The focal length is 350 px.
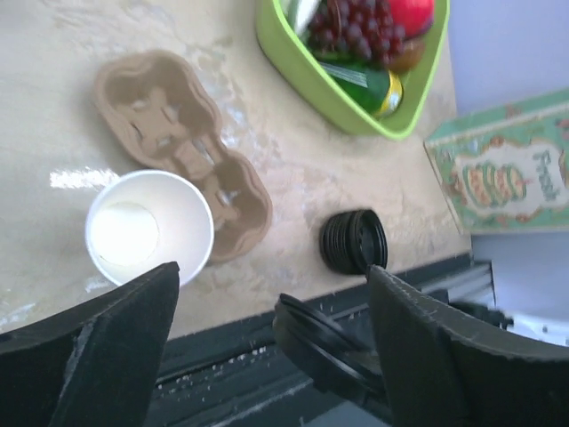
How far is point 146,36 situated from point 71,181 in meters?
0.170

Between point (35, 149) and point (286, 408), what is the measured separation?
386 millimetres

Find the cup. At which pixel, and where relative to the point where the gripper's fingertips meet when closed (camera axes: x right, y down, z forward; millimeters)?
(148,227), offset (-134, -13, 199)

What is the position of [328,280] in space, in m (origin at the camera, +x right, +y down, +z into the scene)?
(0.054, 0.090, 0.488)

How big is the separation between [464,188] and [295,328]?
1.833 feet

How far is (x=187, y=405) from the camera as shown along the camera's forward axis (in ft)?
1.163

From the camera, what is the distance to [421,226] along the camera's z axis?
0.630 meters

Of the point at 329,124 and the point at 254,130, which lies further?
the point at 329,124

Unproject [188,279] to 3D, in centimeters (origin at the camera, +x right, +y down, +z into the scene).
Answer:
(-7.6, 4.7, 25.8)

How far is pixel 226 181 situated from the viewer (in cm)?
38.8

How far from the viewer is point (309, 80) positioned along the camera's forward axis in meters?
0.423

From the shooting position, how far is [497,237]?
745mm

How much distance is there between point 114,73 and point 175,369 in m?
0.291

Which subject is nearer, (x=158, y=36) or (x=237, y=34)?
(x=158, y=36)

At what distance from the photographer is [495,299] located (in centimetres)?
76.6

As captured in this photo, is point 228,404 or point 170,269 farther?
point 228,404

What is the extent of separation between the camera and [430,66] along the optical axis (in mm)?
539

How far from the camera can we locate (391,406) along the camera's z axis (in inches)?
4.49
